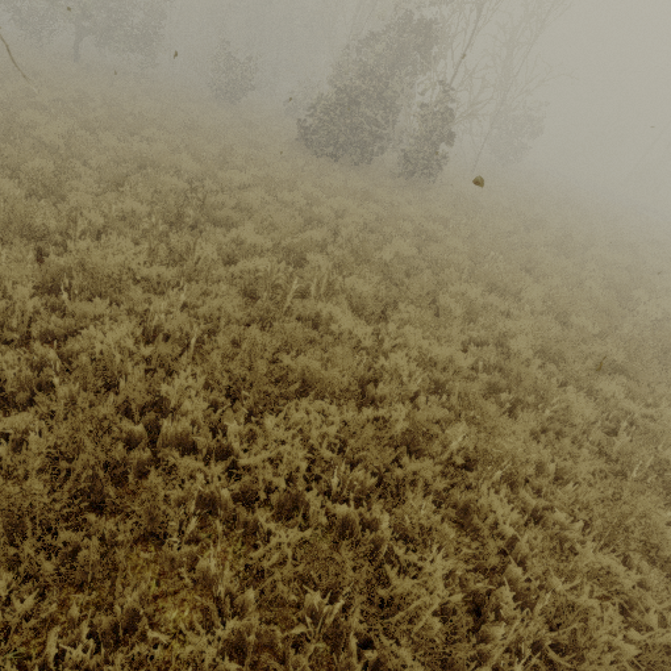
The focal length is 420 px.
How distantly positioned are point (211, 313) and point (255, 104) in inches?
1048

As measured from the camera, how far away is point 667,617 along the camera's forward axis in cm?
351

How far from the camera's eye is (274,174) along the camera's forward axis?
44.1ft

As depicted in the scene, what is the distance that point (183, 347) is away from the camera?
16.7 ft

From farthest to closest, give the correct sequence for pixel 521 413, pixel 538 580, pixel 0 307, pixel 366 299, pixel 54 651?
pixel 366 299
pixel 521 413
pixel 0 307
pixel 538 580
pixel 54 651

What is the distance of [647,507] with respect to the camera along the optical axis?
450cm

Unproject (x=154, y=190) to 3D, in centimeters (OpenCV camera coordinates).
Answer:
(-392, -315, 869)

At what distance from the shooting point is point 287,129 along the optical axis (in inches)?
859

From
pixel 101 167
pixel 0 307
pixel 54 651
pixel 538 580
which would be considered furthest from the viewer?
pixel 101 167

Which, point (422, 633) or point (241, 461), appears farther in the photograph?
point (241, 461)

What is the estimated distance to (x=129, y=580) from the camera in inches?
111

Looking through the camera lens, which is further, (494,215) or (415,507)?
(494,215)

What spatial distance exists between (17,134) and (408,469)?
12.1 m

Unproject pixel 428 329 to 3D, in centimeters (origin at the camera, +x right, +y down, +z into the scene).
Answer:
(135, -10, 638)

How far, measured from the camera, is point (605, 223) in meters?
20.7

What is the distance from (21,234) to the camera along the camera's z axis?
5.97 metres

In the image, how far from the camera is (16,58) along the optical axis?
1881 cm

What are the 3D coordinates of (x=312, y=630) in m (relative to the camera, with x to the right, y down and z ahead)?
(-0.16, 1.95, 2.85)

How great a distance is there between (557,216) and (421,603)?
1902cm

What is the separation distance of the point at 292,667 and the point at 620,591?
293cm

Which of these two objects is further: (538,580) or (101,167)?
(101,167)

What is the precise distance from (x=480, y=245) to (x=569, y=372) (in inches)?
243
